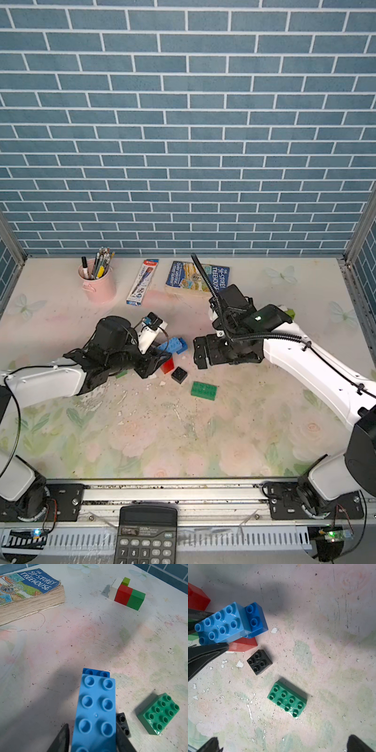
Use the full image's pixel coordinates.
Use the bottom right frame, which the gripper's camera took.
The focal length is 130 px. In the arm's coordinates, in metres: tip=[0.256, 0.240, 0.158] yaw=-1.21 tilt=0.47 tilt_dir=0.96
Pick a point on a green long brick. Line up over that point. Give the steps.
Green long brick: pixel (286, 702)
Going straight down, the gripper lands at: (303, 690)
Error right in the image ≈ -0.026 m
Error up in the image ≈ -0.018 m
Image right, in the arm's axes = (cos(yaw), sin(yaw)) = (cos(-1.21), sin(-1.21)) = (0.353, -0.936)
Image up, in the arm's axes = (-sin(yaw), cos(yaw)) = (0.936, 0.353)
Move = error right * image right + error up * image up = -0.026 * (0.353, -0.936) + (-0.018) * (0.936, 0.353) = (-0.026, 0.018) m
New position = tip + move = (0.256, 0.240) + (-0.026, 0.018) = (0.230, 0.258) m
Length of the move = sqrt((-0.026)^2 + 0.018^2) = 0.032 m
Already lined up (within 0.02 m)? 0.032 >= 0.02, so no
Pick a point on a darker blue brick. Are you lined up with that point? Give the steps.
Darker blue brick: pixel (255, 620)
Going straight down, the gripper lands at: (303, 690)
Error right in the image ≈ -0.050 m
Error up in the image ≈ 0.097 m
Image right, in the arm's axes = (cos(yaw), sin(yaw)) = (cos(-1.21), sin(-1.21)) = (0.353, -0.936)
Image up, in the arm's axes = (-sin(yaw), cos(yaw)) = (0.936, 0.353)
Move = error right * image right + error up * image up = -0.050 * (0.353, -0.936) + 0.097 * (0.936, 0.353) = (0.073, 0.081) m
New position = tip + move = (0.256, 0.240) + (0.073, 0.081) = (0.329, 0.321) m
Length of the move = sqrt(0.073^2 + 0.081^2) = 0.109 m
Lined up (within 0.02 m)? 0.109 >= 0.02, so no
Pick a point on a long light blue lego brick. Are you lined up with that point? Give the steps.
Long light blue lego brick: pixel (221, 626)
Going straight down, the gripper lands at: (303, 690)
Error right in the image ≈ -0.082 m
Error up in the image ≈ 0.088 m
Image right, in the arm's axes = (cos(yaw), sin(yaw)) = (cos(-1.21), sin(-1.21)) = (0.353, -0.936)
Image up, in the arm's axes = (-sin(yaw), cos(yaw)) = (0.936, 0.353)
Move = error right * image right + error up * image up = -0.082 * (0.353, -0.936) + 0.088 * (0.936, 0.353) = (0.053, 0.108) m
New position = tip + move = (0.256, 0.240) + (0.053, 0.108) = (0.309, 0.348) m
Length of the move = sqrt(0.053^2 + 0.108^2) = 0.120 m
Lined up (within 0.02 m)? 0.120 >= 0.02, so no
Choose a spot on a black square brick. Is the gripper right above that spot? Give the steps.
Black square brick: pixel (258, 661)
Going straight down, the gripper lands at: (303, 690)
Error right in the image ≈ -0.077 m
Error up in the image ≈ 0.047 m
Image right, in the arm's axes = (cos(yaw), sin(yaw)) = (cos(-1.21), sin(-1.21)) = (0.353, -0.936)
Image up, in the arm's axes = (-sin(yaw), cos(yaw)) = (0.936, 0.353)
Move = error right * image right + error up * image up = -0.077 * (0.353, -0.936) + 0.047 * (0.936, 0.353) = (0.017, 0.089) m
New position = tip + move = (0.256, 0.240) + (0.017, 0.089) = (0.273, 0.329) m
Length of the move = sqrt(0.017^2 + 0.089^2) = 0.091 m
Lined up (within 0.02 m)? 0.091 >= 0.02, so no
